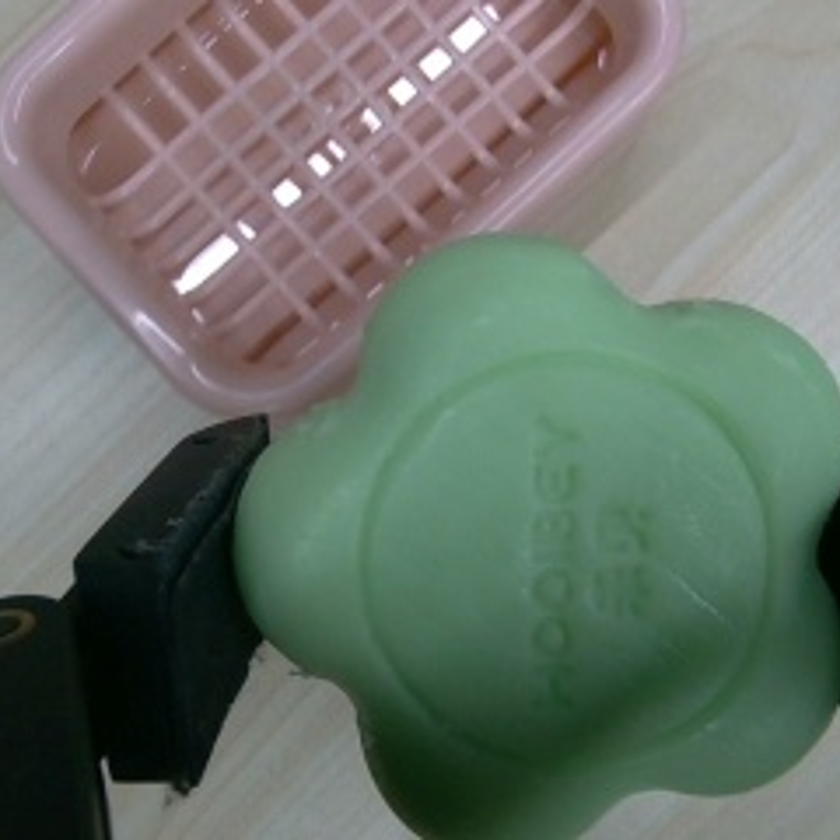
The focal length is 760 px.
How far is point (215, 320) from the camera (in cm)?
16.1
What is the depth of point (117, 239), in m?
0.150
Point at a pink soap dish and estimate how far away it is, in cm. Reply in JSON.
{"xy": [246, 148], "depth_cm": 16.0}
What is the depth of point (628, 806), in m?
0.176
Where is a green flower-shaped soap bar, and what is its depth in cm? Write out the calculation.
Location: (530, 523)
Edges: (239, 537), (817, 537)
Size in the image = 817 - 239 = 578 px
Real size ≈ 5.8 cm
Depth = focal length · real size / size in the image = 760 · 5.8 / 578 = 7.6 cm
